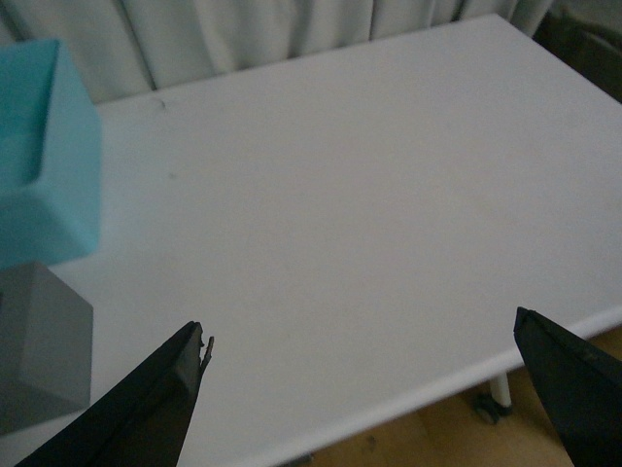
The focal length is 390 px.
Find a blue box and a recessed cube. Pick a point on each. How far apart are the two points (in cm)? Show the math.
Blue box: at (51, 126), depth: about 33.2 cm
Recessed cube: at (46, 320), depth: about 27.1 cm
Gap across the image: about 15.9 cm
Depth gap = 33.2 - 27.1 = 6.1 cm
Distance = sqrt(gap across the image^2 + depth gap^2) = sqrt(15.9^2 + 6.1^2) = 17.0 cm
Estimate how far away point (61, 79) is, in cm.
38.4
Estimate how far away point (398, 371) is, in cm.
31.3
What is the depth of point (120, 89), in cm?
52.2
